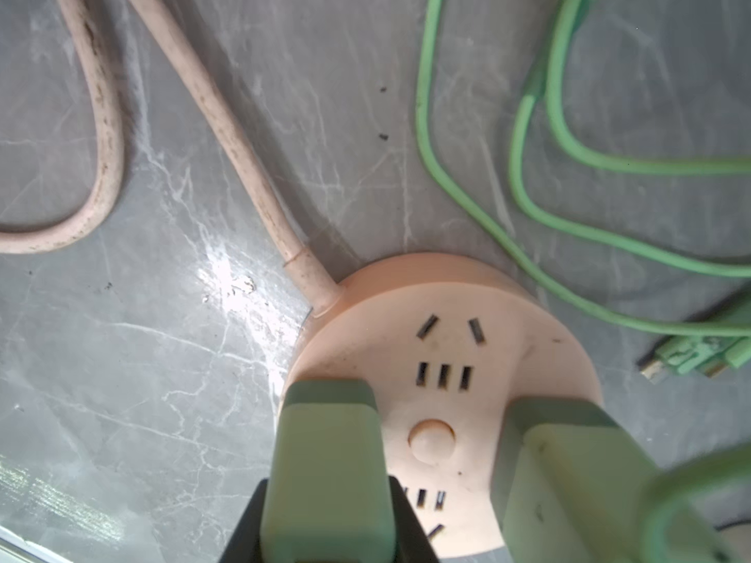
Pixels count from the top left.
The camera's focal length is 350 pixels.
[request] Find the true width of the round button near (432, 434). Answer in mm. Tell me briefly.
[reply] Around 14 millimeters, I'd say.
[request] Find the real distance, not the image one, between the round button near (432, 434) and the round power strip near (432, 327). Answer in mm. Tell me briefly.
[reply] Approximately 31 millimeters.
